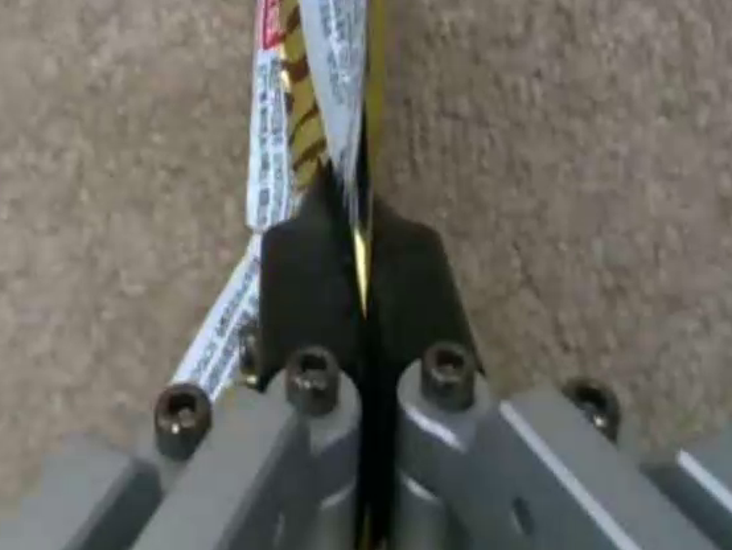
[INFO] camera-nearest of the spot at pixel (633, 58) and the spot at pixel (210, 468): The spot at pixel (210, 468)
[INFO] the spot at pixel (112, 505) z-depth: 7.2 centimetres
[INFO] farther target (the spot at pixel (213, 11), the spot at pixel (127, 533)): The spot at pixel (213, 11)
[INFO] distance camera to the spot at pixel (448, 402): 9.4 centimetres
